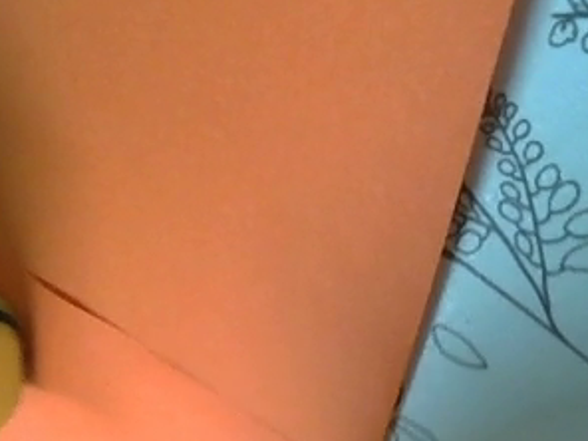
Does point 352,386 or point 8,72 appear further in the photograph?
point 8,72

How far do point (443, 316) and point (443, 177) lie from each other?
0.014m

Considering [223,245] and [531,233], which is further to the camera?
[223,245]

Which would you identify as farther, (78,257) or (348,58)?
(78,257)

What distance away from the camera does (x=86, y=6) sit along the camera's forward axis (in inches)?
3.80

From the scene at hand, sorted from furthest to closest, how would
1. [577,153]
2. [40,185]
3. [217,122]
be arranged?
[40,185] → [217,122] → [577,153]

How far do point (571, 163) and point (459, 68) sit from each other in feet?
0.043

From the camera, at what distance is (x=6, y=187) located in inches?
4.46

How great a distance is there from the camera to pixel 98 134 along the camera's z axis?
0.100m

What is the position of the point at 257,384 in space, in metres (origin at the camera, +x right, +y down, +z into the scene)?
(-0.005, 0.020, 0.094)

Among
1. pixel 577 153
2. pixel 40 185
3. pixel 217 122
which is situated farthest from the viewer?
pixel 40 185

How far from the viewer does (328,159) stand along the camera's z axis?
0.268ft

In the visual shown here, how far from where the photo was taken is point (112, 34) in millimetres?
95

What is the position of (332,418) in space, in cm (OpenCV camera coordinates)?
(0.5, 2.3, 8.9)

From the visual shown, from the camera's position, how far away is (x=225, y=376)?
97 mm

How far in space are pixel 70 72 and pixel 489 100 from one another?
0.180 ft

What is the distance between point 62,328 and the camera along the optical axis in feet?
0.368

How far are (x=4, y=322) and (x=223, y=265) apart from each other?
42mm

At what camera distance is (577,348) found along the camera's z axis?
0.071 metres

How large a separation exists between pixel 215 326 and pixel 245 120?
1.02 inches

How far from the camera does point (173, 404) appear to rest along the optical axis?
10.3cm

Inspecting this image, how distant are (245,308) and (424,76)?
0.115 ft

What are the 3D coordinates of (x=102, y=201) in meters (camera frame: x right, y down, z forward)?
(-0.025, -0.002, 0.102)
